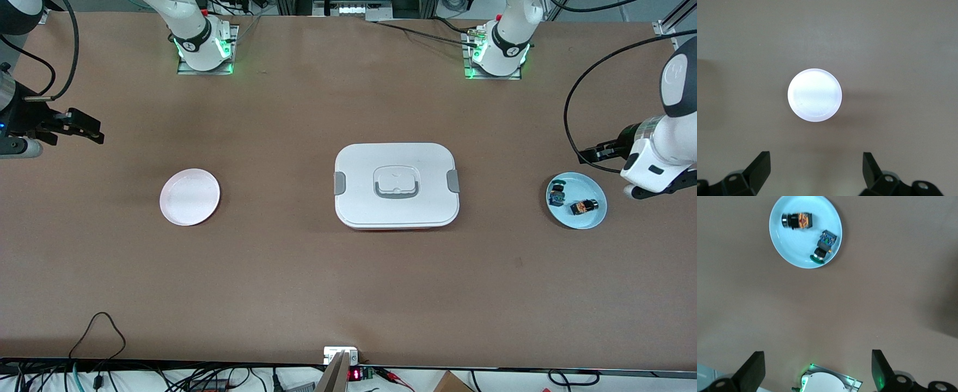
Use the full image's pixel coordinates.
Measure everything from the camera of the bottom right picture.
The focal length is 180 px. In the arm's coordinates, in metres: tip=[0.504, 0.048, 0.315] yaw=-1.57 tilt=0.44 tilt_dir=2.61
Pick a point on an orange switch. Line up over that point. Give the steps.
Orange switch: at (803, 220)
Spot straight below the gripper: (856, 252)
Gap right in the image ≈ -0.119 m
Gap up in the image ≈ 0.077 m
Image right, in the arm's axes = (cos(yaw), sin(yaw)) = (cos(-1.57), sin(-1.57)) = (0.001, -1.000)
Image up, in the arm's axes = (-sin(yaw), cos(yaw)) = (1.000, 0.001)
Move = gap right × image right + gap up × image up = -0.119 × (0.001, -1.000) + 0.077 × (1.000, 0.001) = (0.077, 0.119) m
Goal = tip + move = (0.504, 0.048) + (0.077, 0.119) = (0.581, 0.167) m
Distance to move = √(0.077² + 0.119²) = 0.142 m
Lined up to begin with (within 0.02 m)? 0.142 ≥ 0.02, so no
